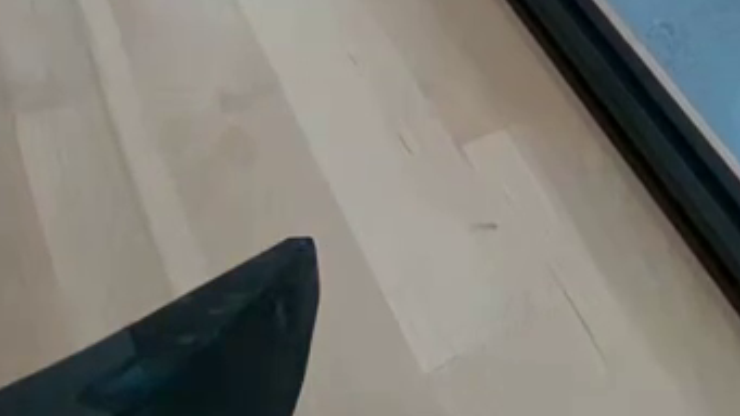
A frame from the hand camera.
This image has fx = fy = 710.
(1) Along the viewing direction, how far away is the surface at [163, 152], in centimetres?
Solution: 26.7 cm
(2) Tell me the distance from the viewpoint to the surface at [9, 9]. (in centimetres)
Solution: 30.6 cm
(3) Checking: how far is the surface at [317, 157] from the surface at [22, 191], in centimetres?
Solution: 10.4 cm
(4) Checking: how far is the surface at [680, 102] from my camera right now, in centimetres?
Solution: 23.9 cm
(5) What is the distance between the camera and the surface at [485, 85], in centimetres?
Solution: 26.7 cm
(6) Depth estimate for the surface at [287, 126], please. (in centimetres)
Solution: 26.8 cm
